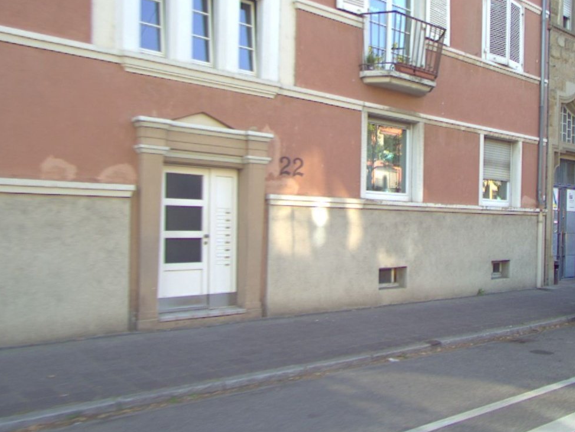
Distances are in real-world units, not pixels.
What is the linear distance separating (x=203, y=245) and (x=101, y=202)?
1.68 meters

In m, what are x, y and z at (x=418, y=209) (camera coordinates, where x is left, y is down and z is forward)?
(-2.57, -0.12, 11.38)

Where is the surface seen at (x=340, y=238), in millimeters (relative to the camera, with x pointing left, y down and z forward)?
(-941, 384, 10180)

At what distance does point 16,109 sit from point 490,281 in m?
9.95

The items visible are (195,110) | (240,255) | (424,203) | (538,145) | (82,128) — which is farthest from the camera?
(538,145)

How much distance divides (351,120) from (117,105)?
4192 millimetres

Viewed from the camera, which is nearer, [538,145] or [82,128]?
[82,128]

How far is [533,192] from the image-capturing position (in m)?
14.0

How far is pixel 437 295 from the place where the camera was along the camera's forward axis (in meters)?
11.7

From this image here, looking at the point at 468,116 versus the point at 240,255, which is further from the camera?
the point at 468,116

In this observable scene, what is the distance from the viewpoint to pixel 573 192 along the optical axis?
15.9m

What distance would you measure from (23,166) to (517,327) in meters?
7.29

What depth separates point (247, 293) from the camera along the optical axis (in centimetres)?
902

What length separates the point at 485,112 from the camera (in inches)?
503

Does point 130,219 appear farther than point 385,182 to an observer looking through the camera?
No

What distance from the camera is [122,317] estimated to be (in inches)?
309

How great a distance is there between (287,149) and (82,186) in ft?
10.9

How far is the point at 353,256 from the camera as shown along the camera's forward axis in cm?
1033

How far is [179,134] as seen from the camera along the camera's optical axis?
325 inches

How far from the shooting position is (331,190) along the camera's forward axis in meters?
10.1

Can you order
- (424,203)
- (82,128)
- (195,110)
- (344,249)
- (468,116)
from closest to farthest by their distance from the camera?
(82,128) → (195,110) → (344,249) → (424,203) → (468,116)

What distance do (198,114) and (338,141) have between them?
8.78 ft

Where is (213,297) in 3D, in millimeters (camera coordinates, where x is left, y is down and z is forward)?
(1117, 1185, 8912)
